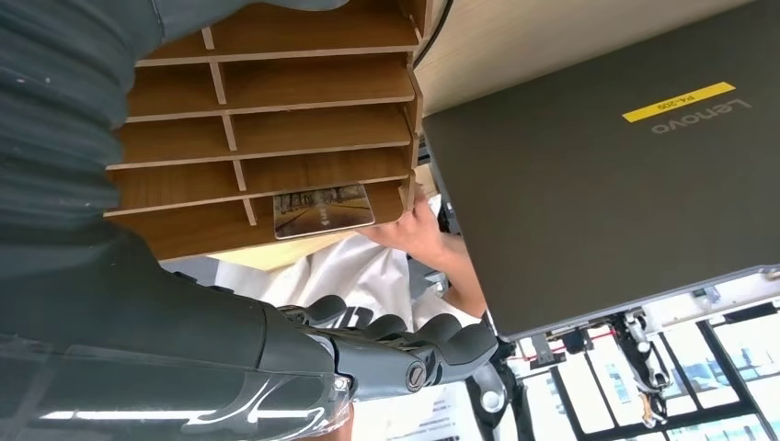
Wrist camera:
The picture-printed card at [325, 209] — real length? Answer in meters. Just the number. 0.056
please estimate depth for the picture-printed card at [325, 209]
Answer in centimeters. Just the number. 22.7
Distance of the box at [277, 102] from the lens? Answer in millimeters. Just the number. 200
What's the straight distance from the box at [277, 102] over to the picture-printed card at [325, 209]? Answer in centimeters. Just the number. 6.3
